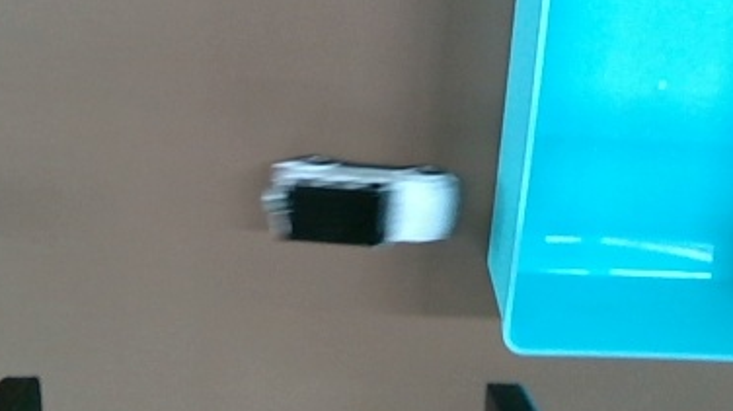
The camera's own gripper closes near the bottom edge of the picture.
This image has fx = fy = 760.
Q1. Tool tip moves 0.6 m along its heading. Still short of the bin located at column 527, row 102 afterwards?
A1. No

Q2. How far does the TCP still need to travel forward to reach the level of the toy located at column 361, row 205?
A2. 0.347 m

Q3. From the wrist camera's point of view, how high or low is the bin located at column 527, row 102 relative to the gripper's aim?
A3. 0.039 m up

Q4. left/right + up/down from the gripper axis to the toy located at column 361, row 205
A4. 0.042 m right, 0.036 m down

